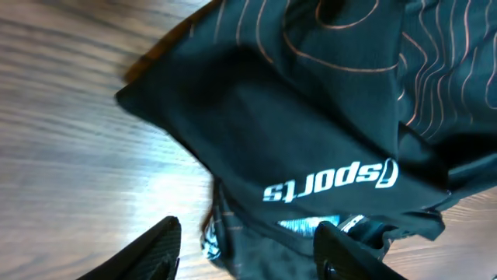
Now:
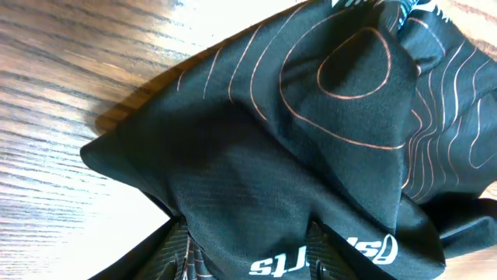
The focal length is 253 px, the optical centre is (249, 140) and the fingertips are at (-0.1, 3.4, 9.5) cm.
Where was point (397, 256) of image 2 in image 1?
[397, 178]
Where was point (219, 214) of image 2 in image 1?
[231, 145]
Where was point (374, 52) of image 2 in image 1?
out of view
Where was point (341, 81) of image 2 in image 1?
[337, 12]
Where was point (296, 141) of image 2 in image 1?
[300, 79]
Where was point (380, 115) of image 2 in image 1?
[373, 39]
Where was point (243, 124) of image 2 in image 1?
[249, 64]
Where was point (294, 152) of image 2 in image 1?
[298, 89]
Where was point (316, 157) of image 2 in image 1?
[318, 90]
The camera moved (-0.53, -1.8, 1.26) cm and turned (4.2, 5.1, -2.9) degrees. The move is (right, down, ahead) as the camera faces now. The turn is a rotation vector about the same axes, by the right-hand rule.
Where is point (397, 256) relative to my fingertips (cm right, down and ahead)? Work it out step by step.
Same point in image 1: (397, 178)
Lens distortion: small
With the camera's turn undone = (397, 178) rotated by (-4.2, -5.1, 2.9) degrees = (368, 202)
Disparity in y = 202 - 256 = -54 px
Pixels from centre = 202 - 140 = 62 px
Depth = (focal length * move down - pixels from centre * move ahead) / disparity = (253 * (-1.8) - 62 * 1.26) / (-54) = (-455.4 - 78.12) / (-54) = -533.52 / (-54) = 9.9 cm
Right of the camera = (x - centre x) * depth / focal length = (397 - 249) * 9.9 / 253 = 5.8 cm
Down from the camera = (y - centre y) * depth / focal length = (256 - 140) * 9.9 / 253 = 4.5 cm
From the fingertips = (right, down, depth) - fingertips = (5.8, 4.5, 9.9) - (-0.1, 3.4, 9.5) = (5.9, 1.1, 0.4) cm
Between the fingers? no
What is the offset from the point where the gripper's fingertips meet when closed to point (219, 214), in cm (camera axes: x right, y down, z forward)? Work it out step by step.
Same point in image 1: (231, 145)
Lens distortion: small
With the camera's turn undone = (231, 145) rotated by (-4.2, -5.1, 2.9) degrees = (207, 162)
Disparity in y = 162 - 214 = -52 px
Pixels from centre = 162 - 140 = 22 px
Depth = (focal length * move down - pixels from centre * move ahead) / disparity = (253 * (-1.8) - 22 * 1.26) / (-52) = (-455.4 - 27.72) / (-52) = -483.12 / (-52) = 9.3 cm
Right of the camera = (x - centre x) * depth / focal length = (219 - 249) * 9.3 / 253 = -1.1 cm
Down from the camera = (y - centre y) * depth / focal length = (214 - 140) * 9.3 / 253 = 2.7 cm
From the fingertips = (right, down, depth) - fingertips = (-1.1, 2.7, 9.3) - (-0.1, 3.4, 9.5) = (-1.0, -0.7, -0.2) cm
Between the fingers? yes
